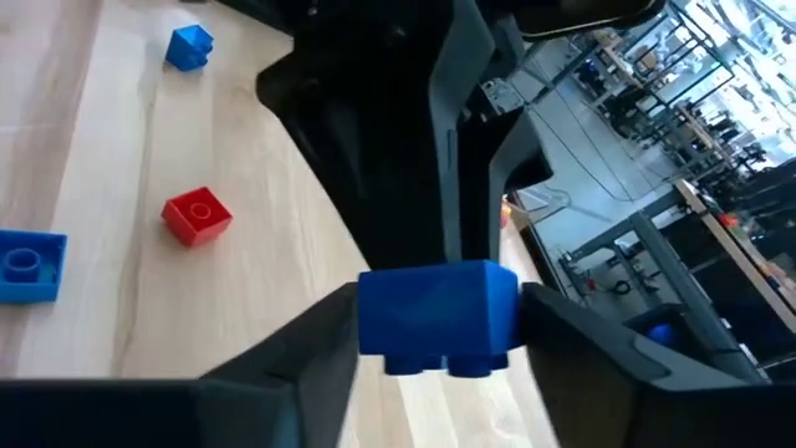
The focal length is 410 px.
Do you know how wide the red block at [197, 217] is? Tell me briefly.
Maybe 3.7 cm.
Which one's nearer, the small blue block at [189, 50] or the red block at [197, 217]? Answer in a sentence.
That's the red block.
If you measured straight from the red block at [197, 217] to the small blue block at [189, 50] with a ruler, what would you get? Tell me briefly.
Best guess: 18.3 cm.
